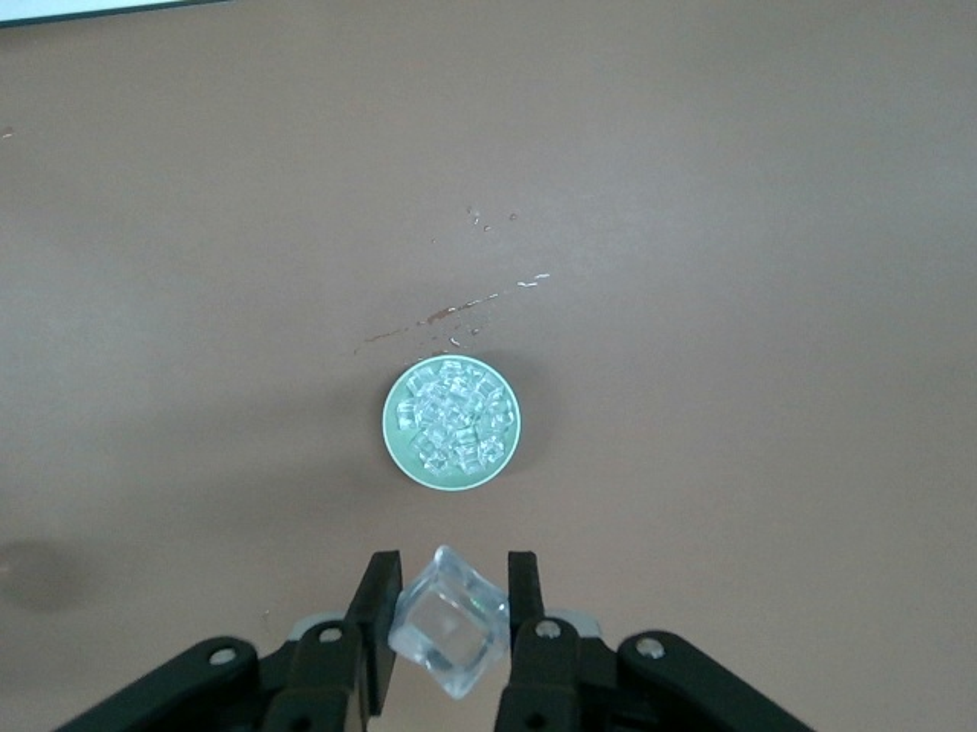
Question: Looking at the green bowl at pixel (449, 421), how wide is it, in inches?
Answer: 5.3

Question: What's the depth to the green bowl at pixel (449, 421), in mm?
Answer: 591

